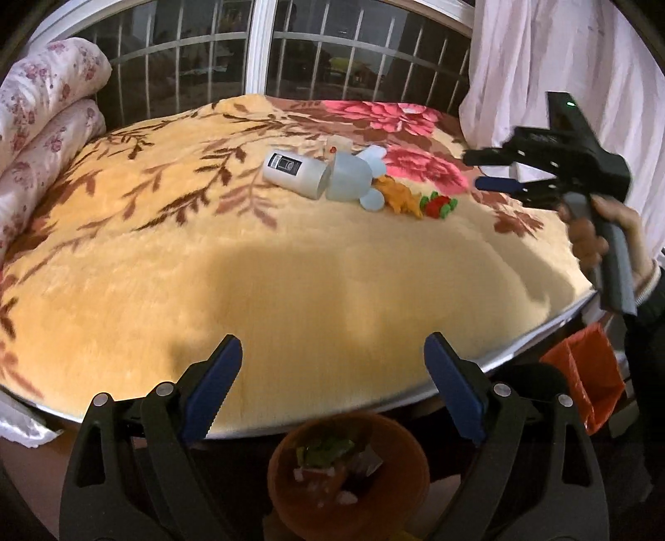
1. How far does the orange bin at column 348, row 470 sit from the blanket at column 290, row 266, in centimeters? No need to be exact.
Approximately 48 cm
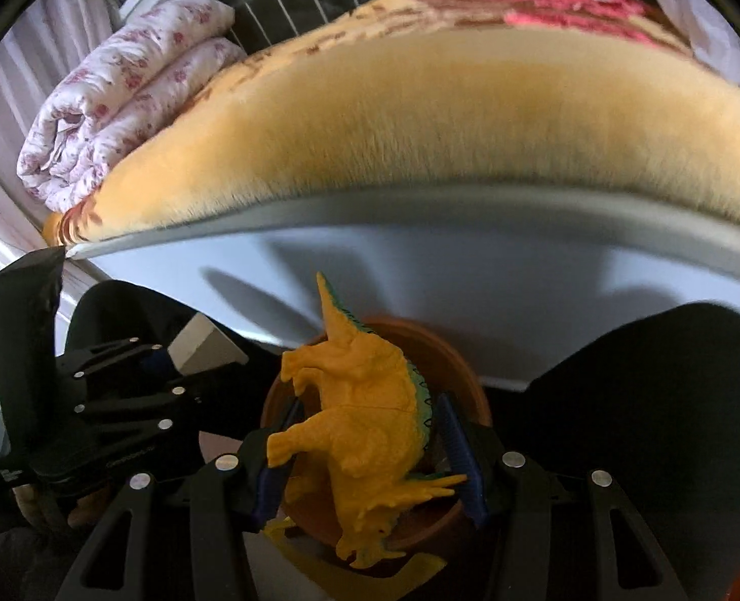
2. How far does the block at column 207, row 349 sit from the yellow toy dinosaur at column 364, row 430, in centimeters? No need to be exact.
Approximately 12 cm
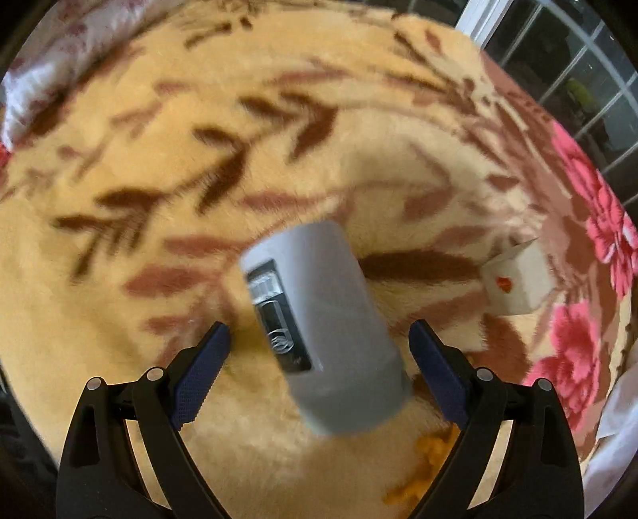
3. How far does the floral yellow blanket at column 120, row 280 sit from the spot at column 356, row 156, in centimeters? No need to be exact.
Approximately 16 cm
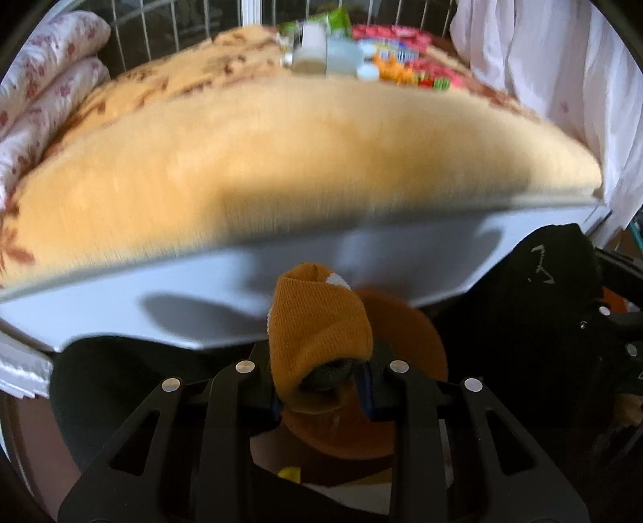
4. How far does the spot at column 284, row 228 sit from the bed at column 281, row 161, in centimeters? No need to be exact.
Approximately 4 cm
